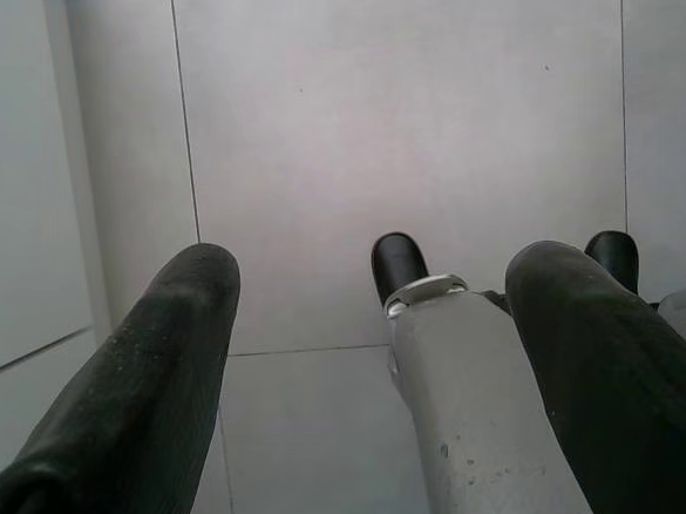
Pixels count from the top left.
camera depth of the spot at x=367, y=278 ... 64.3 cm
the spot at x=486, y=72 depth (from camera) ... 60.1 cm
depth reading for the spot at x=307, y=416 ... 66.5 cm
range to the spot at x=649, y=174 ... 61.4 cm
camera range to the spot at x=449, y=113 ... 60.8 cm
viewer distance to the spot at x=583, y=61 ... 59.7 cm
